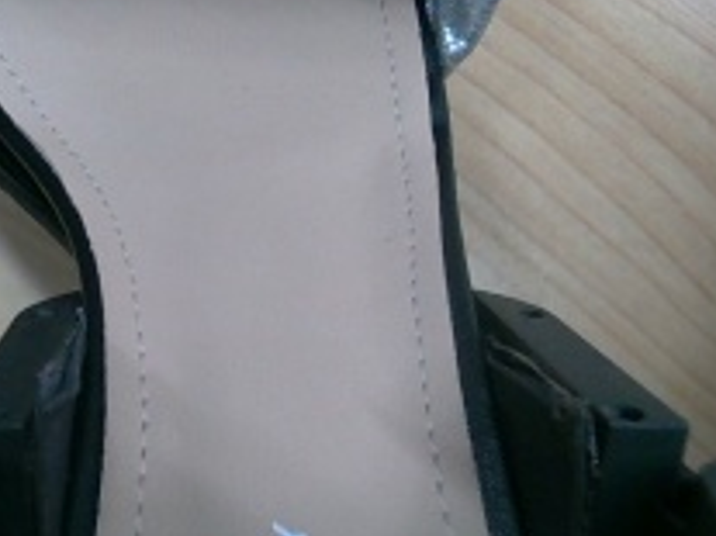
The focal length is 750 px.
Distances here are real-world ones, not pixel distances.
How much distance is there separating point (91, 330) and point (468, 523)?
0.047 m

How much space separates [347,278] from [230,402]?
0.071 feet

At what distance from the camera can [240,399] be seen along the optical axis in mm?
84

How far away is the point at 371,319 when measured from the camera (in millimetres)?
92

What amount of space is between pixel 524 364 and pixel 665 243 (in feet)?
0.289

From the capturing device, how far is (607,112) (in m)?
0.168

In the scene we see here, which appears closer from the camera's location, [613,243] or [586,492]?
[586,492]

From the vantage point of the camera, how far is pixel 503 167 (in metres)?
0.159

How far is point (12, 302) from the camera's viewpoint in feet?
0.417

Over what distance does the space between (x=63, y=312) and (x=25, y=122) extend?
2.6 centimetres

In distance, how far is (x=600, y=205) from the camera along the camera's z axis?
0.531ft

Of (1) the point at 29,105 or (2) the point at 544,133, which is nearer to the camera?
(1) the point at 29,105

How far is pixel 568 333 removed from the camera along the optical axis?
0.092 meters

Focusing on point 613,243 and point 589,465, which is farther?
point 613,243

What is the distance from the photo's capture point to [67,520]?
2.87 inches

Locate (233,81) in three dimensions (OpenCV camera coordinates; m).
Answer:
(-0.017, -0.026, 0.103)

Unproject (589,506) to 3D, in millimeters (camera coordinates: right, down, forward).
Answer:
(21, 22, 74)

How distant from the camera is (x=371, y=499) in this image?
0.082m

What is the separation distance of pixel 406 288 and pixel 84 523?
0.047 m

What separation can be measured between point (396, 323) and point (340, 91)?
0.034m

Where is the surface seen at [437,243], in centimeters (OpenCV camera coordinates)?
(0.9, -0.3, 9.8)
